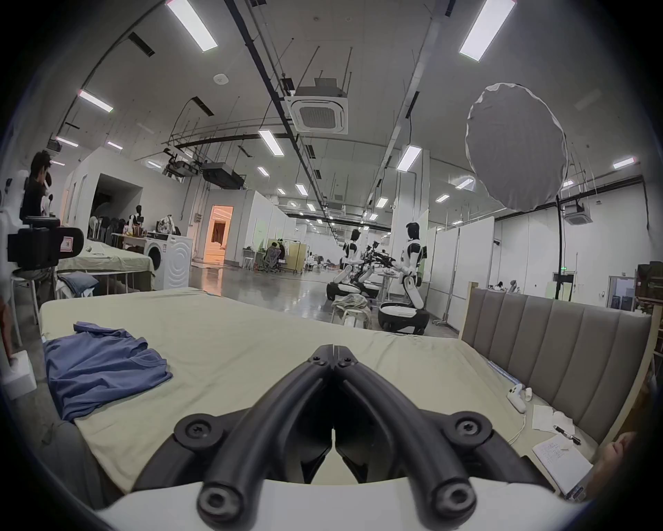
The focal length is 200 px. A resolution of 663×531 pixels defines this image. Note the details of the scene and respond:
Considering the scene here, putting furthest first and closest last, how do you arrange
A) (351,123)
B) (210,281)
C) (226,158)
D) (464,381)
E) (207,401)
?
(226,158), (351,123), (210,281), (464,381), (207,401)

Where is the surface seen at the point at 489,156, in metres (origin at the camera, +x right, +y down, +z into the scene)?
(1.068, -0.734, 0.903)

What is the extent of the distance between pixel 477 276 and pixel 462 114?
444.4cm

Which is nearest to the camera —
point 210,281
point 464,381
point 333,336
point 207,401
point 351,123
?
point 207,401

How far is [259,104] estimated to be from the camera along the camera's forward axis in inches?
169.06

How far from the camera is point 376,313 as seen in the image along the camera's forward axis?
3.520m

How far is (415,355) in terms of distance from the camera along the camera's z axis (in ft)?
2.566

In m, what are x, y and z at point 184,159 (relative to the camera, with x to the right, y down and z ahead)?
(-5.519, -3.978, 5.305)

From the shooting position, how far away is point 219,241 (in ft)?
24.048

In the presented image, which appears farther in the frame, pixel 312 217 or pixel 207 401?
pixel 312 217

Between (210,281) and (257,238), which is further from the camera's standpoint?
(257,238)

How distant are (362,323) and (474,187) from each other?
855.7 cm

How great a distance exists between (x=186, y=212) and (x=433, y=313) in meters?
8.844

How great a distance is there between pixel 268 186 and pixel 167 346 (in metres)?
9.621

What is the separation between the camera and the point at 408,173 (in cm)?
597.1

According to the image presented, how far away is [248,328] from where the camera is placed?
806mm

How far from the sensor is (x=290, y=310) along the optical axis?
3058 mm

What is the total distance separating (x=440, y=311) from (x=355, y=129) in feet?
19.384

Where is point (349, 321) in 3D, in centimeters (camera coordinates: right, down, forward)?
(15.2, 47.0, 161.8)

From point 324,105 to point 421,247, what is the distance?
2.659 meters

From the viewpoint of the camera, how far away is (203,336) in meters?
0.608

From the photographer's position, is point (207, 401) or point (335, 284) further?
point (335, 284)

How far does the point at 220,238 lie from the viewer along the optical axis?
732.8 centimetres
